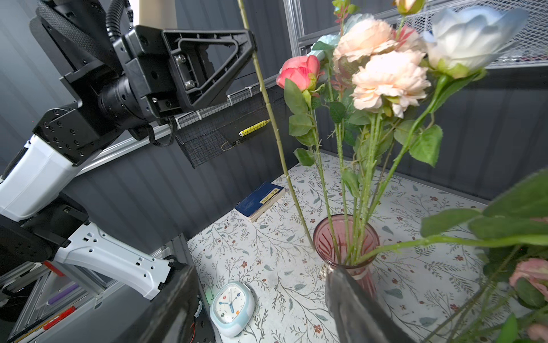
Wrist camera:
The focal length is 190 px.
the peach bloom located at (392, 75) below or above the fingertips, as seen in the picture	Above
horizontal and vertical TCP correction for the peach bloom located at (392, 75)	Right by 0.138 metres / up by 0.077 metres
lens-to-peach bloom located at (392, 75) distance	0.201 metres
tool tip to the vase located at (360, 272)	0.277 metres
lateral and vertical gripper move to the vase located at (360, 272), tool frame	Right by 0.154 metres / down by 0.186 metres
